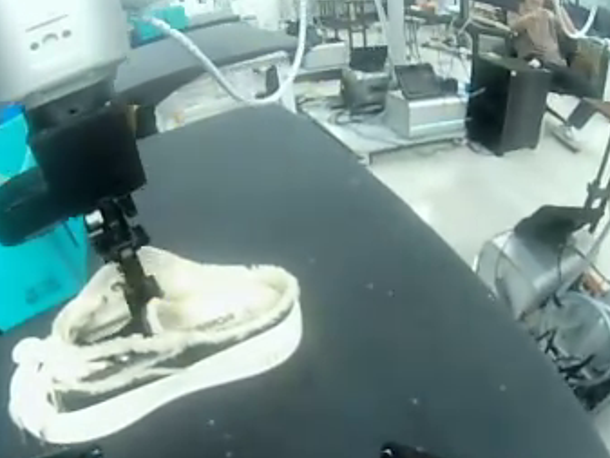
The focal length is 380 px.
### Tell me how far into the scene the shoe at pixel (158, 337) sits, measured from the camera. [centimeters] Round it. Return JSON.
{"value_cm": 21}

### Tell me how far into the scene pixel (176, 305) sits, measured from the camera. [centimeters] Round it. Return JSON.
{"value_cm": 29}

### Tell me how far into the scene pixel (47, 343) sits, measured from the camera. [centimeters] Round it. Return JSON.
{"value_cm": 23}

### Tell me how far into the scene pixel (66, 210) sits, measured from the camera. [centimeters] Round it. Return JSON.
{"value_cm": 20}

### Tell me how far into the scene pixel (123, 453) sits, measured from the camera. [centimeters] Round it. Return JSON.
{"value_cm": 23}

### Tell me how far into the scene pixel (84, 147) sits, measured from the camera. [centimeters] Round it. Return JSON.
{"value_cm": 19}

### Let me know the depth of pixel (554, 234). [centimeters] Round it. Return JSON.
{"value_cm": 96}

